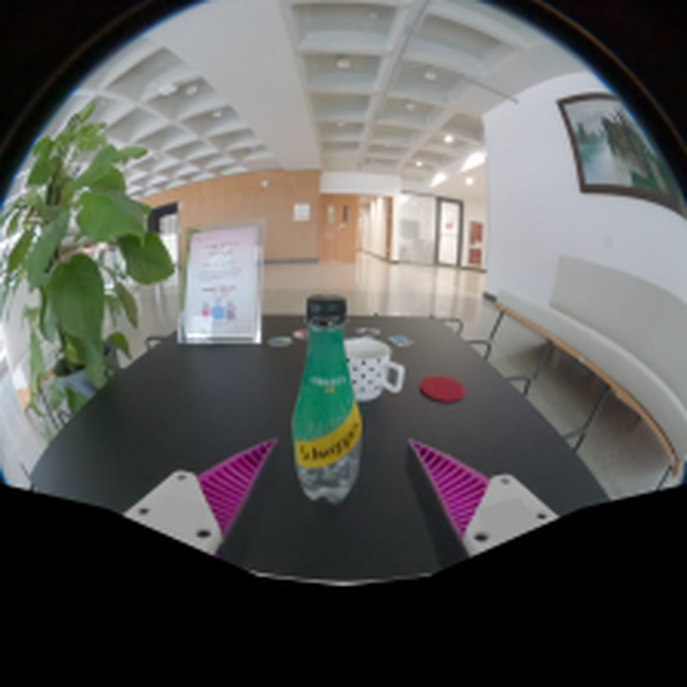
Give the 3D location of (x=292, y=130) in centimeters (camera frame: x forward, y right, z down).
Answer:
(365.2, -93.0, -387.0)

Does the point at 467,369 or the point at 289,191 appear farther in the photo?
the point at 289,191

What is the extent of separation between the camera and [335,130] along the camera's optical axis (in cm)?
432.7

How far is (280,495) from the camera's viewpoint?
10.39 inches

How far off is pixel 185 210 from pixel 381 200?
6.054 metres

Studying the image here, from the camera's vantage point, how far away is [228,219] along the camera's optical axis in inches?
270.06

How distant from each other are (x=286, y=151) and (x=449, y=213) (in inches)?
184.11

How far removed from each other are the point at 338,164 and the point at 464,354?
7.306 metres

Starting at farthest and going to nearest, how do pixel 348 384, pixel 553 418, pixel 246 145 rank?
1. pixel 246 145
2. pixel 553 418
3. pixel 348 384

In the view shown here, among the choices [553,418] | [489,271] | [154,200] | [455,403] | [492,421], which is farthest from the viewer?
[154,200]

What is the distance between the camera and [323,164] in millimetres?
6119

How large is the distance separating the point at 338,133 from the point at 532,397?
19.110ft

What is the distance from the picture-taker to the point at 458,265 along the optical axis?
710.6 cm

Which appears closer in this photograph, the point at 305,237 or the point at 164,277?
the point at 164,277

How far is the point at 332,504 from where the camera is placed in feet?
0.845

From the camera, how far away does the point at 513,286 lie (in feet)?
9.151

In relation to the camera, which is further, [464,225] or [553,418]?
[464,225]

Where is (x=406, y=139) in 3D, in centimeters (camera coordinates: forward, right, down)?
(437.9, 133.5, -434.9)

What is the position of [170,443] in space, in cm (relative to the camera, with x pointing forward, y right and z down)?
(31.2, -25.5, 14.8)

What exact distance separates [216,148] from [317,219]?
3.640 metres

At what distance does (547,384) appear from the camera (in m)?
1.239

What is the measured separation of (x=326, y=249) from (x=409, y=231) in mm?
2386

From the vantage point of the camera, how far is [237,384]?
19.20 inches
